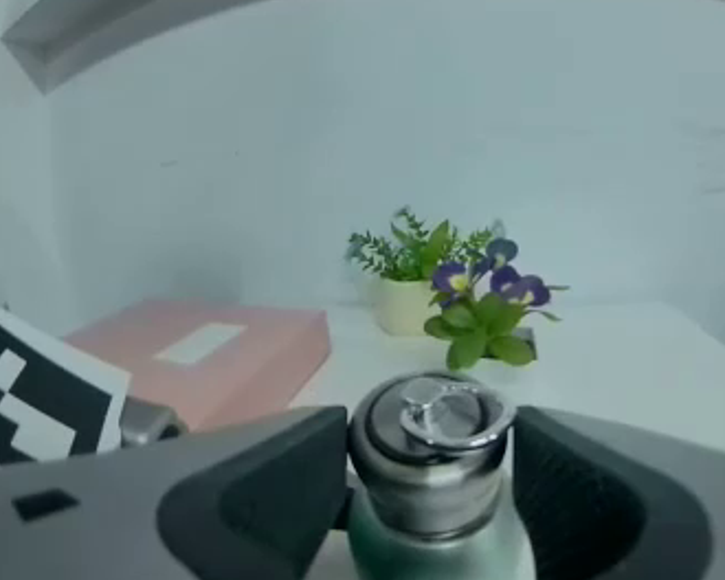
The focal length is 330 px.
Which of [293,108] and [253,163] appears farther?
[253,163]

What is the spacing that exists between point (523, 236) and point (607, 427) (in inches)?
18.20

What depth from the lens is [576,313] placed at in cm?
44.8

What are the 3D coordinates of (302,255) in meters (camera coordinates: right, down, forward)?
(-0.109, -0.060, 0.598)

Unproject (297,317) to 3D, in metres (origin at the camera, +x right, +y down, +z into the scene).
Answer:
(-0.077, 0.033, 0.402)

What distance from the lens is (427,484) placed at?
0.096 meters

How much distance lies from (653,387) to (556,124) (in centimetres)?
39.3

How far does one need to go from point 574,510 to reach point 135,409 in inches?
5.87

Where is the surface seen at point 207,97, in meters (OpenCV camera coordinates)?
(-0.307, -0.350, 0.554)

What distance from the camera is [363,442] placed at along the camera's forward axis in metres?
0.111

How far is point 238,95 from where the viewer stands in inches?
21.08

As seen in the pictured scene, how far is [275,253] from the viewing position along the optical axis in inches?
24.08

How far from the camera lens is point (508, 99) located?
1.369 feet

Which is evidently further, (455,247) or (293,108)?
(293,108)

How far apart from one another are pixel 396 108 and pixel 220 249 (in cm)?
42.5

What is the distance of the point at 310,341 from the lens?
0.386 m

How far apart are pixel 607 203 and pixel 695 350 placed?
10.29 inches

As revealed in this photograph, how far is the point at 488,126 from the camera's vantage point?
44.0cm

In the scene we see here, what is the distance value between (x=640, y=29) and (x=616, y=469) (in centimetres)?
63.8

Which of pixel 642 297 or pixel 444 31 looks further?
pixel 642 297

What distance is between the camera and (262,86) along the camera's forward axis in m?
0.518
